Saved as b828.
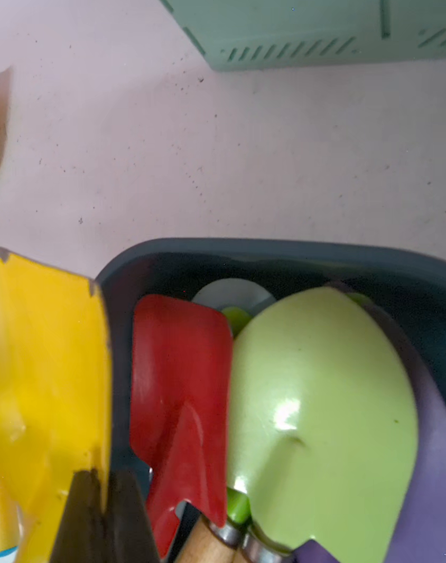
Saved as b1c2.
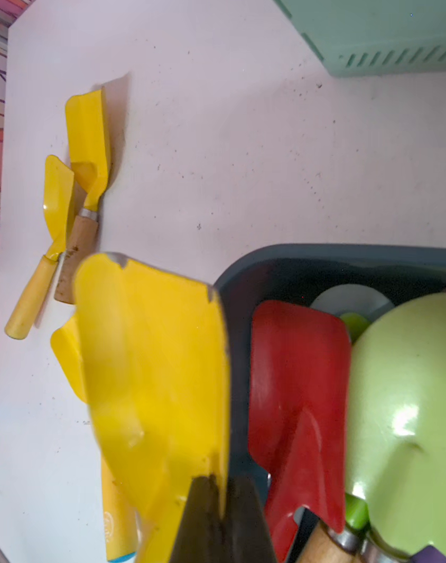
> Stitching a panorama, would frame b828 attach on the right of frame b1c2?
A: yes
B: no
A
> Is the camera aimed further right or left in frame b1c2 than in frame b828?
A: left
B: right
A
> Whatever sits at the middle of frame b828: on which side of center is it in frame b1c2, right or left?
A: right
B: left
A
